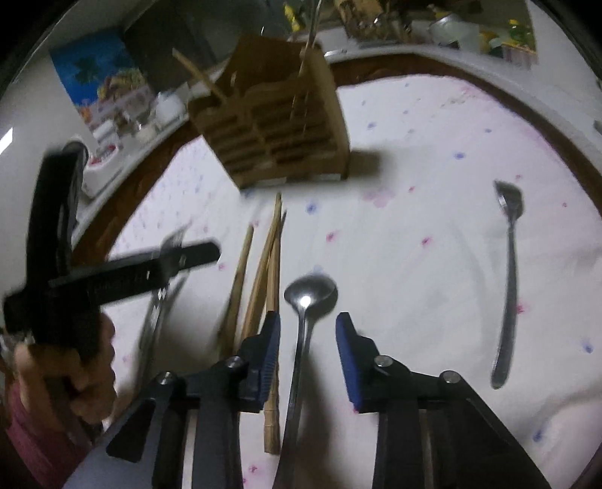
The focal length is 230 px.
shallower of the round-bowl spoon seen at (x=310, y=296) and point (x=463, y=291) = Point (x=463, y=291)
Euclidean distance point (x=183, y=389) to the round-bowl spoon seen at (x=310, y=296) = 10.7 cm
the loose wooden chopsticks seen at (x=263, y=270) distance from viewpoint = 18.5 cm
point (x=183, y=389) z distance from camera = 6.6 cm
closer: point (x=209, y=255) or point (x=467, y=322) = Point (x=467, y=322)
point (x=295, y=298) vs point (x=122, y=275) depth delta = 7.0 cm
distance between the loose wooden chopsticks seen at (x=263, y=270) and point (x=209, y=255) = 4.6 cm
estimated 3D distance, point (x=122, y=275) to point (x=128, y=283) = 0.6 cm
